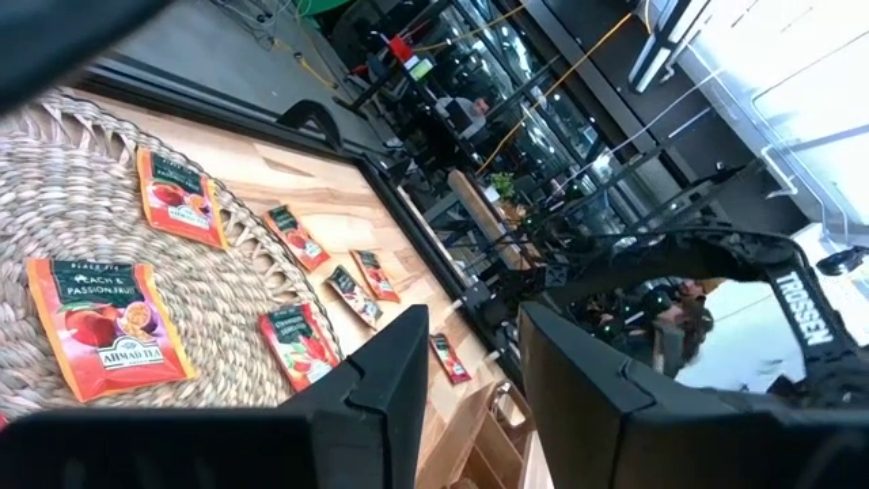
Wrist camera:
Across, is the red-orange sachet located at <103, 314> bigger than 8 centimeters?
No

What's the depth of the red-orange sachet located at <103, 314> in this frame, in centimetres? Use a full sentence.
The camera sees the red-orange sachet located at <103, 314> at a depth of 22.3 centimeters.

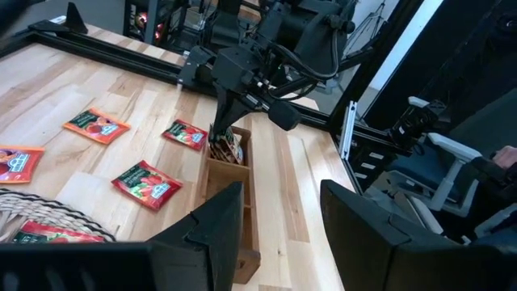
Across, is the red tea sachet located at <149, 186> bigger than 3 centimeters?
Yes

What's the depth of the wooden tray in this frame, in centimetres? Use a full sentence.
The camera sees the wooden tray at a depth of 41.2 centimeters.

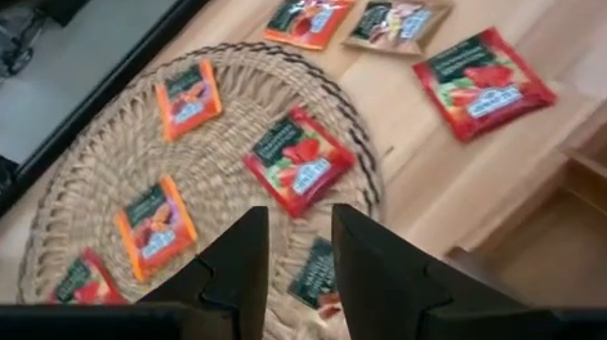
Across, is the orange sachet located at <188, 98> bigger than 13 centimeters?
No

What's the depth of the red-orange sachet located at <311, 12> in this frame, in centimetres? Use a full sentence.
The camera sees the red-orange sachet located at <311, 12> at a depth of 40.1 centimeters.

